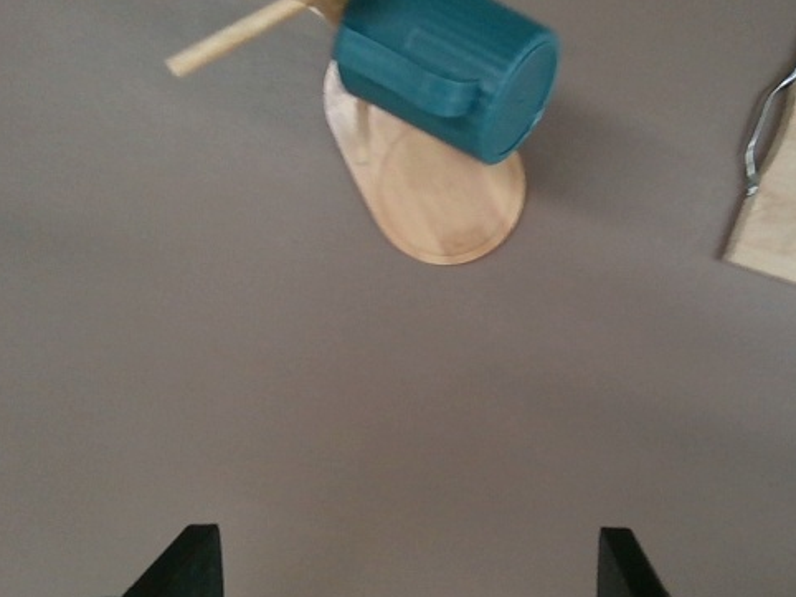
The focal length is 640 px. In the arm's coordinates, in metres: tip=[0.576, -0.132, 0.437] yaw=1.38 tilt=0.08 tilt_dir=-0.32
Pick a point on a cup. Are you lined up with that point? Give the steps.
Cup: pixel (445, 58)
Where the gripper would land: (443, 308)
Gap right in the picture ~ 0.009 m
Gap up in the picture ~ 0.164 m
Picture right, in the arm's axes = (cos(yaw), sin(yaw)) = (cos(1.38), sin(1.38)) = (0.190, 0.982)
Picture up, in the arm's axes = (-sin(yaw), cos(yaw)) = (-0.982, 0.190)
Move = gap right * picture right + gap up * picture up = 0.009 * (0.190, 0.982) + 0.164 * (-0.982, 0.190) = (-0.159, 0.040) m
Target = tip + move = (0.576, -0.132) + (-0.159, 0.040) = (0.417, -0.092) m
Length of the move = sqrt((-0.159)**2 + 0.040**2) = 0.164 m
Lined up (within 0.02 m)? 0.164 >= 0.02, so no
